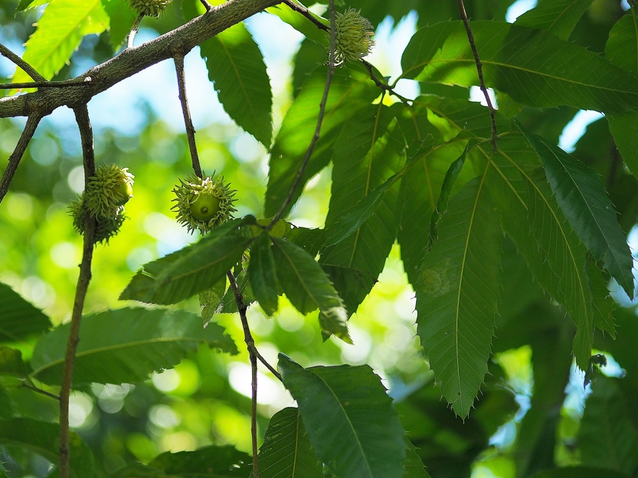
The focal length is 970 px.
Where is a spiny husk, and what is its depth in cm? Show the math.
Location: (194, 193)
Endpoints: (173, 206), (234, 199)
Size in the image = √((234 − 173)² + (206 − 199)²) = 61 px
Actual size ≈ 3.0 cm
Distance = focal length × actual size ÷ size in the image = 970 × 3.0 ÷ 61 = 47.7 cm
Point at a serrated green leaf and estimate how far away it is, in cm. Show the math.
Location: (462, 294)
Endpoints: (454, 410), (473, 180)
Size in the image = √((473 − 454)² + (410 − 180)²) = 231 px
Actual size ≈ 11.4 cm
Distance = focal length × actual size ÷ size in the image = 970 × 11.4 ÷ 231 = 47.9 cm
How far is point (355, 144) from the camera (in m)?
0.523
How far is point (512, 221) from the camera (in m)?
0.492
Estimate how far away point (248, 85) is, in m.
0.572
